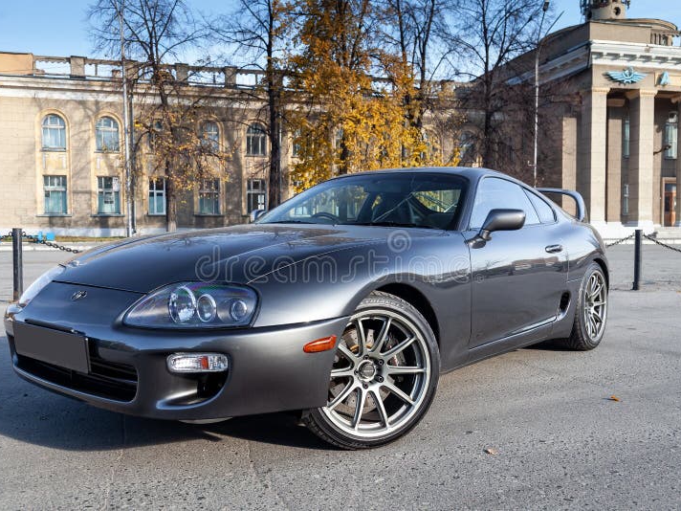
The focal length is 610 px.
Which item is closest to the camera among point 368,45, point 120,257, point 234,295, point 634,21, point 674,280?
point 234,295

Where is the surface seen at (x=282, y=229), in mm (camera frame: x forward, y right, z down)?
(3658, -347, -158)

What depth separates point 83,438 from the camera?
9.85ft

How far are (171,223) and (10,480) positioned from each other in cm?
2884

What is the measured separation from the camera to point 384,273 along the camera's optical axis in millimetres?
2940

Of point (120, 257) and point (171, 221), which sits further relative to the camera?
point (171, 221)

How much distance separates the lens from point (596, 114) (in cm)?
3540

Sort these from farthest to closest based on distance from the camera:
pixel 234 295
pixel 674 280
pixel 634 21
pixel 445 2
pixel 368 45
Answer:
pixel 634 21, pixel 445 2, pixel 368 45, pixel 674 280, pixel 234 295

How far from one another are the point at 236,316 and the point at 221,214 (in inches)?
1366

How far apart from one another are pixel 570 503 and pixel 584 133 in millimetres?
37165

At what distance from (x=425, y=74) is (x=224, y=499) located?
27.3 m

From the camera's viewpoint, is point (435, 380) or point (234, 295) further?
point (435, 380)

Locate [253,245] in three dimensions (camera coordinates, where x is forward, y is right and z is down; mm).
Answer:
(3015, -427, -50)

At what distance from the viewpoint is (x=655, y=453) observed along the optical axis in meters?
2.92

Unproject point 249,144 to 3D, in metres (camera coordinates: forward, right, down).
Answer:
(37.15, -5.56, -6.78)

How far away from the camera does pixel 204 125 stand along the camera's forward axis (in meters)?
33.3

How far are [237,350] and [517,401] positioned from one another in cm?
202

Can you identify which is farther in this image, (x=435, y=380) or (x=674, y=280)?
(x=674, y=280)

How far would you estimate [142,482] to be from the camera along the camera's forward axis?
2507 mm

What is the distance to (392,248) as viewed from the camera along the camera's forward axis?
311 centimetres

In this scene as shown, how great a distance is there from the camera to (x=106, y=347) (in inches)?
99.9

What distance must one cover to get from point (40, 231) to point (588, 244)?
109 ft

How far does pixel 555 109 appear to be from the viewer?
31580mm
